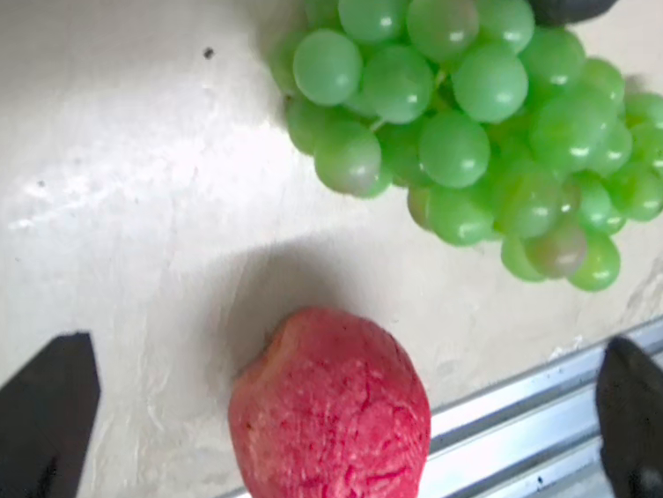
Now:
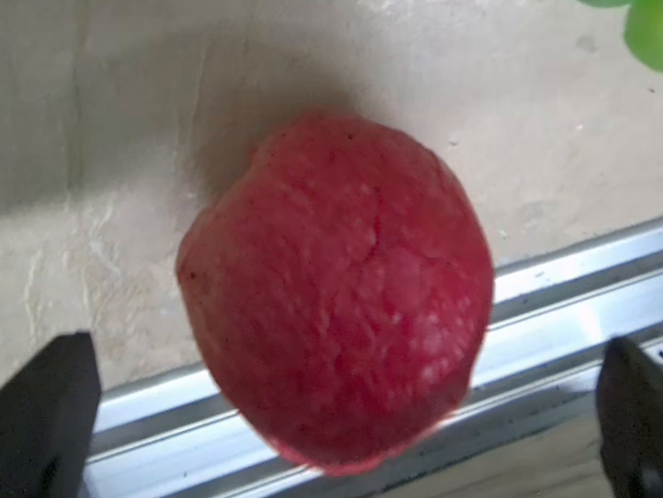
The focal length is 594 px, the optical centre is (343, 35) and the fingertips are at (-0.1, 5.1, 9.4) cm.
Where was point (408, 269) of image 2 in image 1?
[385, 415]
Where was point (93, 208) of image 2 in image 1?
[154, 380]
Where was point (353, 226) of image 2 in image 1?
[353, 388]
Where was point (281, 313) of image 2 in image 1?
[311, 448]
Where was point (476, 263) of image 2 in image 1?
[422, 410]
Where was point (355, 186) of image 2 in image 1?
[352, 361]
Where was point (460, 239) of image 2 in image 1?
[412, 393]
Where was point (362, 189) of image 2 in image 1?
[356, 363]
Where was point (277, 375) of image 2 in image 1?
[306, 490]
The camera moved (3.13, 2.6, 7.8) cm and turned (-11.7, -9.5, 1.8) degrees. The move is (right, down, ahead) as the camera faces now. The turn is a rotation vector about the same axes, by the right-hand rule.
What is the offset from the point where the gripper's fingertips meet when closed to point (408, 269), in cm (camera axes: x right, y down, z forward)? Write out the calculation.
Match in image 1: (385, 415)
Lens distortion: small
Corrected for the turn = (385, 415) rotated by (11.7, 9.5, -1.8) degrees = (486, 266)
Parallax in x = 486 - 408 = 78 px
Pixels from centre = 486 - 343 = 143 px
Depth = (focal length * move right - pixels from centre * move ahead) / parallax = (594 * 3.13 - 143 * 7.8) / 78 = (1859.22 - 1115.4) / 78 = 743.82 / 78 = 9.5 cm
Right of the camera ≈ 1.0 cm
Down from the camera ≈ 3.5 cm
Offset = (right, down, depth) - fingertips = (1.0, 3.5, 9.5) - (-0.1, 5.1, 9.4) = (1.1, -1.6, 0.1) cm
Between the fingers? maybe
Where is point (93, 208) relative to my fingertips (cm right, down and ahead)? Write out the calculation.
Match in image 1: (154, 380)
Lens distortion: small
Corrected for the turn = (154, 380) rotated by (11.7, 9.5, -1.8) degrees = (277, 228)
Parallax in x = 277 - 93 = 184 px
Pixels from centre = 277 - 343 = -66 px
Depth = (focal length * move right - pixels from centre * move ahead) / parallax = (594 * 3.13 - (-66) * 7.8) / 184 = (1859.22 - (-514.8)) / 184 = 2374.02 / 184 = 12.9 cm
Right of the camera ≈ -5.4 cm
Down from the camera ≈ 3.5 cm
Offset = (right, down, depth) - fingertips = (-5.4, 3.5, 12.9) - (-0.1, 5.1, 9.4) = (-5.3, -1.6, 3.5) cm
Between the fingers? no
